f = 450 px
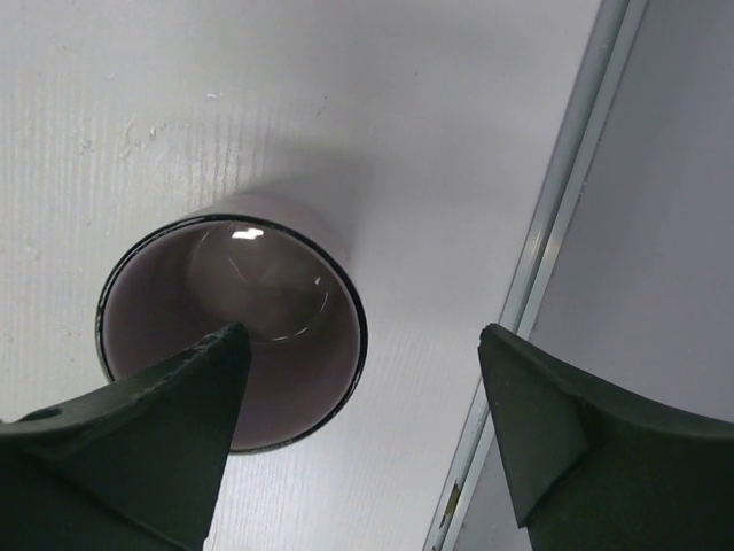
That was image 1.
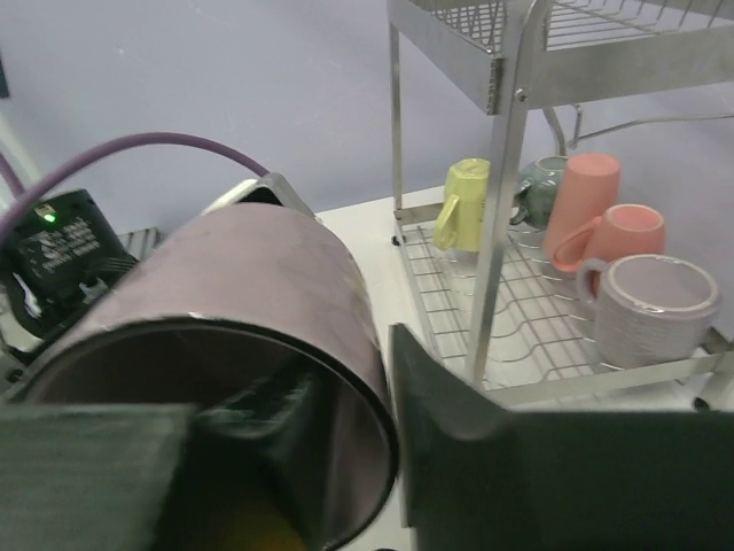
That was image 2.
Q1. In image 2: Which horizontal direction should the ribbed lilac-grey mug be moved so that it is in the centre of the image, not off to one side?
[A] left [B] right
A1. [A]

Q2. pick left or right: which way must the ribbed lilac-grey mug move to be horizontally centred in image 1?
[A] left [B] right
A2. [B]

